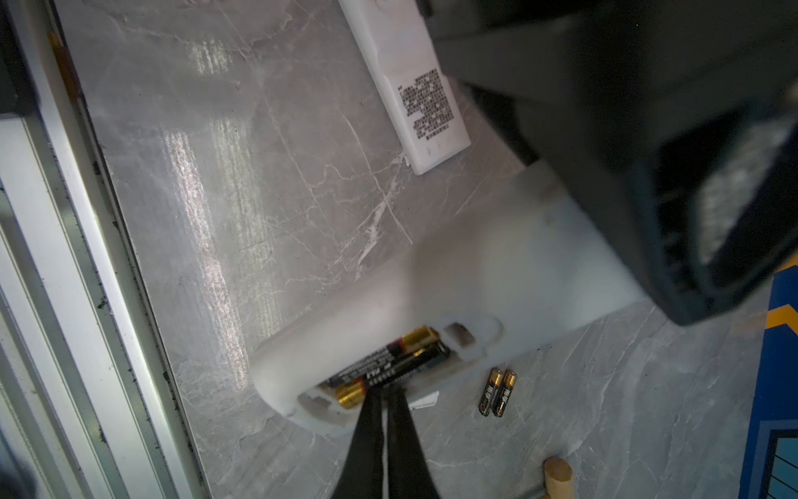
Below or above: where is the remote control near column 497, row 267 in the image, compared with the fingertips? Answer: above
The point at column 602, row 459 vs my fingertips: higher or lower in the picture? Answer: lower
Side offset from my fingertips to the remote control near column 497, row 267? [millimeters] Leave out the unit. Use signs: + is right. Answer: +27
